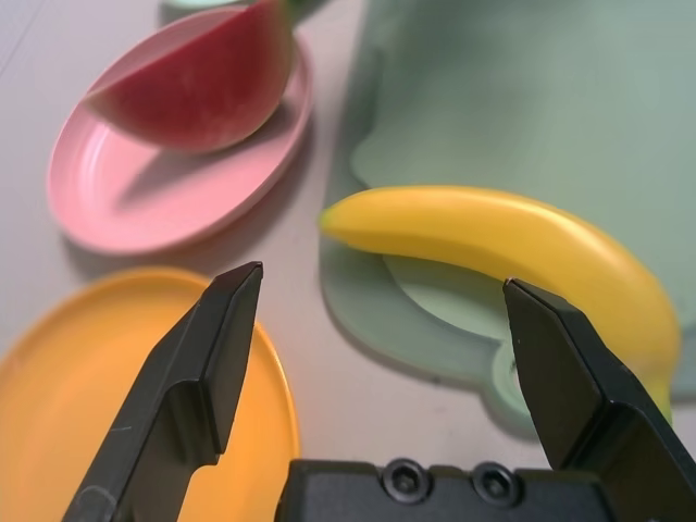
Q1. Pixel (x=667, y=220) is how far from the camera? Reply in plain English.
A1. Pixel (x=667, y=220) has a depth from the camera of 0.178 metres.

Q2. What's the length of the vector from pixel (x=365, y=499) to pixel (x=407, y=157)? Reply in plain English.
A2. Going straight from pixel (x=365, y=499) to pixel (x=407, y=157) covers 0.203 metres.

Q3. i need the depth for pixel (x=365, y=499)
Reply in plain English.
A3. The distance from the camera to pixel (x=365, y=499) is 0.057 metres.

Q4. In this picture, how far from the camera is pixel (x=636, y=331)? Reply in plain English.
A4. Measured from the camera, pixel (x=636, y=331) is 0.145 metres away.

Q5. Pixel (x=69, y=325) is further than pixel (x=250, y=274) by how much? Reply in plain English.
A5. Taking pixel (x=250, y=274) as the reference, pixel (x=69, y=325) is farther away by 0.132 metres.

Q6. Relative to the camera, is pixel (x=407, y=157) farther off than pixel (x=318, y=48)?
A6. No

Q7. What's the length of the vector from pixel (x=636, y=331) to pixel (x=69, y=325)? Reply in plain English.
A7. Pixel (x=636, y=331) and pixel (x=69, y=325) sit about 0.279 metres from each other.

